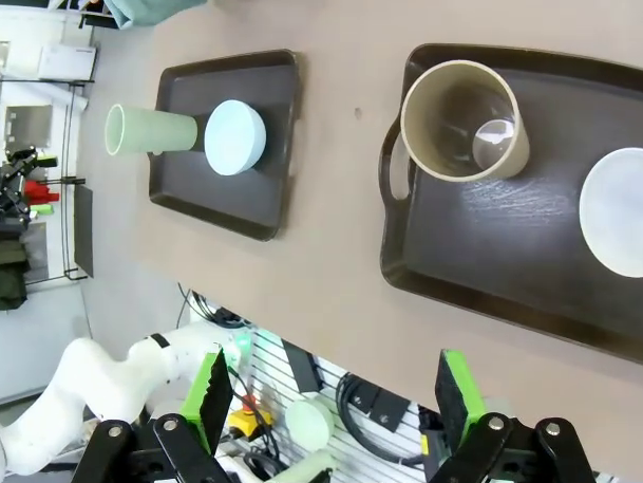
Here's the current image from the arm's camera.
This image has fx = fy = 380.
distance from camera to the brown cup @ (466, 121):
15 inches
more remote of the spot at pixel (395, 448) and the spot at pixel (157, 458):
the spot at pixel (395, 448)
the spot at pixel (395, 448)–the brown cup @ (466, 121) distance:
24 inches
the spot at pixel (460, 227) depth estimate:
16 inches
